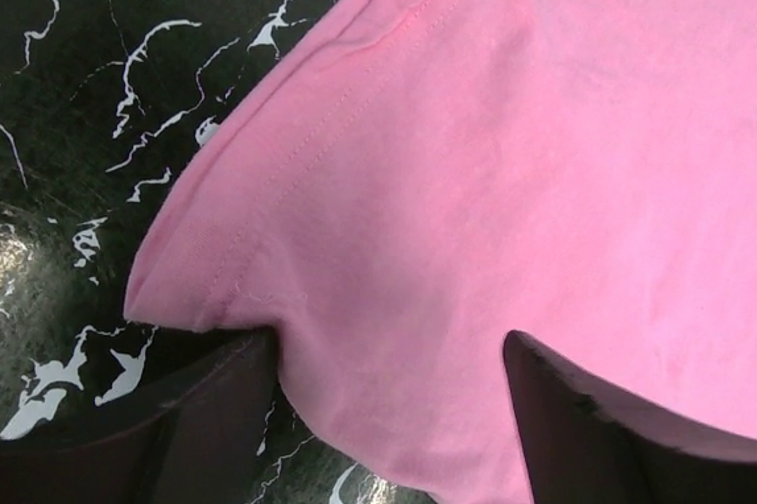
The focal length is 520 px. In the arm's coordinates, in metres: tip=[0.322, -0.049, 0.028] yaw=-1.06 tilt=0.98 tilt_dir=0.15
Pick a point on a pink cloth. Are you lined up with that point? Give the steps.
Pink cloth: at (554, 149)
Where the gripper would land, going straight down: (361, 341)
Offset right in the image ≈ 0.080 m
Offset up in the image ≈ 0.072 m
Image right, in the arm's axes = (cos(yaw), sin(yaw)) = (cos(-1.06), sin(-1.06)) = (0.489, -0.872)
Image up, in the arm's axes = (-sin(yaw), cos(yaw)) = (0.872, 0.489)
Move = offset right × image right + offset up × image up = 0.080 × (0.489, -0.872) + 0.072 × (0.872, 0.489) = (0.102, -0.035) m
Target = tip + move = (0.322, -0.049) + (0.102, -0.035) = (0.424, -0.084) m
Length of the move = √(0.102² + (-0.035)²) = 0.108 m
Lined up (within 0.02 m)? 0.108 ≥ 0.02, so no
